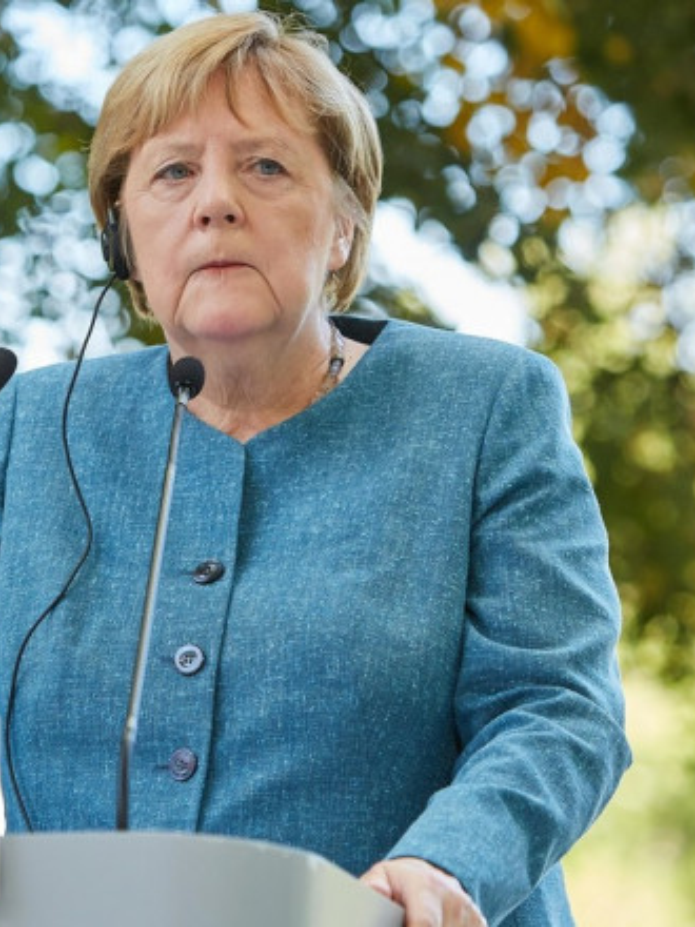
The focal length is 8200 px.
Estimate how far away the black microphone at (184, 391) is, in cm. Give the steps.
Edge pixels: (190, 357), (125, 832)
Real span parallel to the image plane ≈ 28.3 cm
Span in the image = √((190 - 125)² + (832 - 357)²) = 479 px
Depth = focal length × real span / span in the image = 8200 × 28.3 / 479 = 484.5 cm
